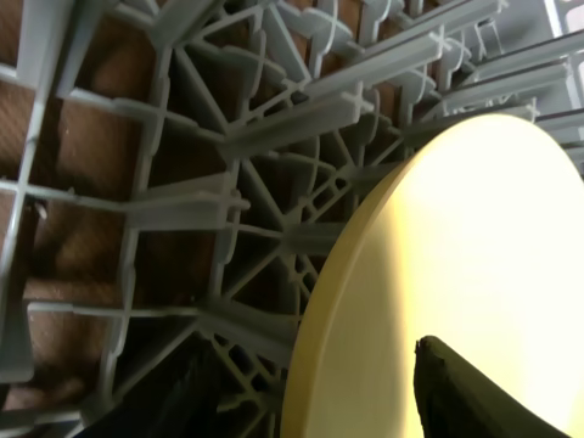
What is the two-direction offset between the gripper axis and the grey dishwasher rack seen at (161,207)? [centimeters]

left 4.3 centimeters; up 2.4 centimeters

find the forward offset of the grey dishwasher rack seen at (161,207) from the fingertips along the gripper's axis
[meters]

about 0.036 meters

